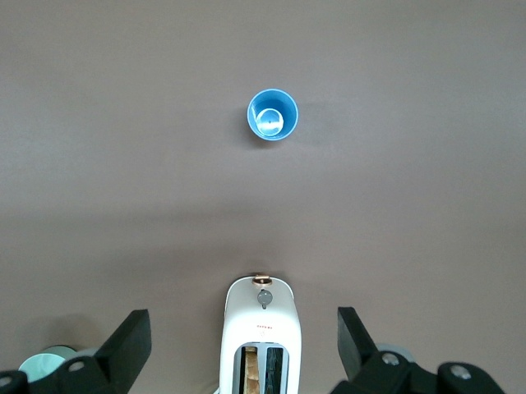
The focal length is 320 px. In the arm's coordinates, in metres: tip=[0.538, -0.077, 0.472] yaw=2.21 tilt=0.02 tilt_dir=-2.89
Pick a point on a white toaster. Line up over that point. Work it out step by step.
White toaster: pixel (260, 332)
Spot straight below the gripper: (255, 204)
Gap right in the image ≈ 0.006 m
Gap up in the image ≈ -0.183 m
Image right, in the arm's axes = (cos(yaw), sin(yaw)) = (cos(2.21), sin(2.21)) = (-0.597, 0.803)
Image up, in the arm's axes = (-sin(yaw), cos(yaw)) = (-0.803, -0.597)
Move = gap right × image right + gap up × image up = 0.006 × (-0.597, 0.803) + (-0.183) × (-0.803, -0.597) = (0.143, 0.114) m
Goal = tip + move = (0.538, -0.077) + (0.143, 0.114) = (0.681, 0.037) m
Distance to move = √(0.143² + 0.114²) = 0.183 m
Lined up to begin with (within 0.02 m)? 0.183 ≥ 0.02, so no
